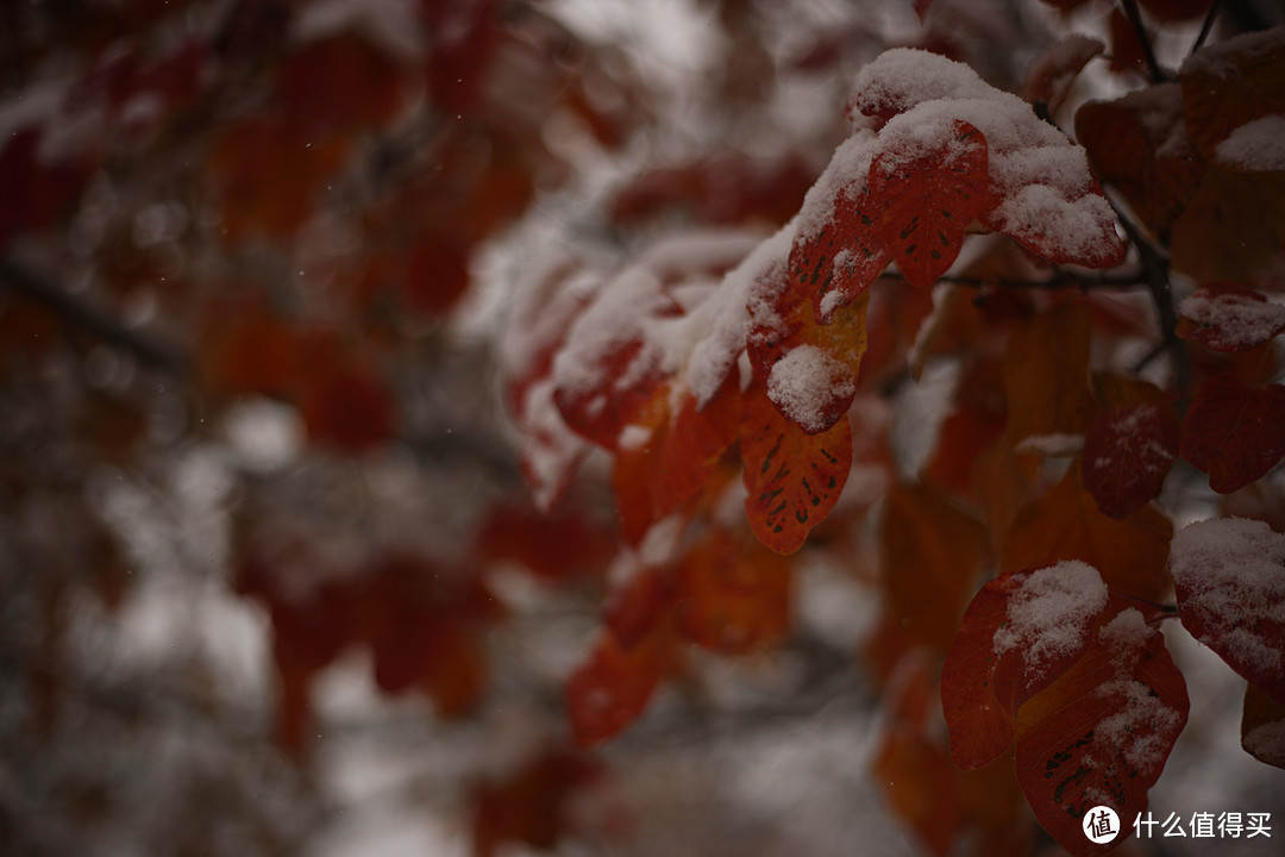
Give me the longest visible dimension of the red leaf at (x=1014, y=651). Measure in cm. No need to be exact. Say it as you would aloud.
five centimetres
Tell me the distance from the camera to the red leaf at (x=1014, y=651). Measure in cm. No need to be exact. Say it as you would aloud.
eighteen centimetres
